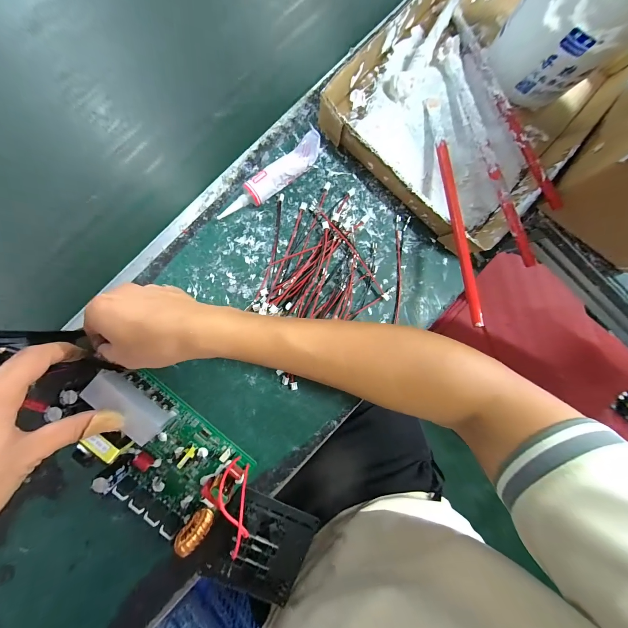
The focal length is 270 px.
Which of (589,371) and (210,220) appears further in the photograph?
(589,371)

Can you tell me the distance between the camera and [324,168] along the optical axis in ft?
0.992

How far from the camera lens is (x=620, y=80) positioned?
32.3 centimetres

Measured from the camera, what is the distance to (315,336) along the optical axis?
20.2cm

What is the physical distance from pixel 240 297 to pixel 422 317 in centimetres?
20.7

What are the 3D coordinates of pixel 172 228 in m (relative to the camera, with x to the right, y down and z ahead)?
(-0.156, -0.094, 0.291)

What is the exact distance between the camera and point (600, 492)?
0.144m

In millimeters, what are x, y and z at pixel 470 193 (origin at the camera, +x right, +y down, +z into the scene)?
(184, -142, 312)

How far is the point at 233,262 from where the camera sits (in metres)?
0.292

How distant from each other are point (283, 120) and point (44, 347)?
1.034 feet

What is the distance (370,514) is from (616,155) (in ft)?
1.545

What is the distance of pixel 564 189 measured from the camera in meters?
0.297

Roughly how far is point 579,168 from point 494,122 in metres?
0.108

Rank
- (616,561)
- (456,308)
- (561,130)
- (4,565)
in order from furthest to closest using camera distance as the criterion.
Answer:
(456,308) → (561,130) → (4,565) → (616,561)

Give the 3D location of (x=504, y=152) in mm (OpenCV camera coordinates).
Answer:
(232, -198, 324)

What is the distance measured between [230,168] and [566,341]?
109.3 cm

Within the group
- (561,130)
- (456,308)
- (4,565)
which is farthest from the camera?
(456,308)

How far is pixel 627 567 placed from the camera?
130 millimetres

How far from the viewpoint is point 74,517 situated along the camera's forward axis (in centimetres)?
28.4

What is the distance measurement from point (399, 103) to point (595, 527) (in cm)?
39.4

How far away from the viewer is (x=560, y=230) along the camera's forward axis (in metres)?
0.322

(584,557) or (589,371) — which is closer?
(584,557)

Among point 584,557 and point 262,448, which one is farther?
point 262,448
